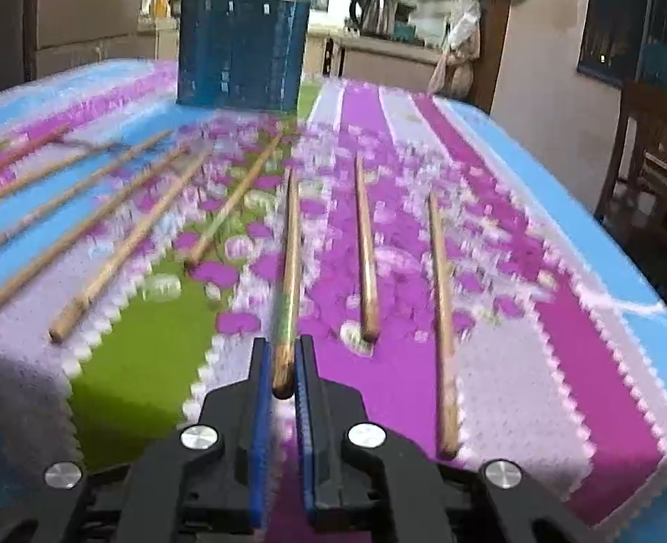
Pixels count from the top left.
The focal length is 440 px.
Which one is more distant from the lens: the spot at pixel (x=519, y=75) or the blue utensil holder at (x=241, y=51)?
The spot at pixel (x=519, y=75)

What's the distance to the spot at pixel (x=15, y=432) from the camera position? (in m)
0.147 m

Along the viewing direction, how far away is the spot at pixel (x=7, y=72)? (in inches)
31.0 in

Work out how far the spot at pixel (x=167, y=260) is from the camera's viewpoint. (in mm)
211 mm

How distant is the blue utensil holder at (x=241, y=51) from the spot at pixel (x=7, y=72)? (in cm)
83.0 cm

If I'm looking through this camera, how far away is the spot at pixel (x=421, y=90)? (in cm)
177.1 cm

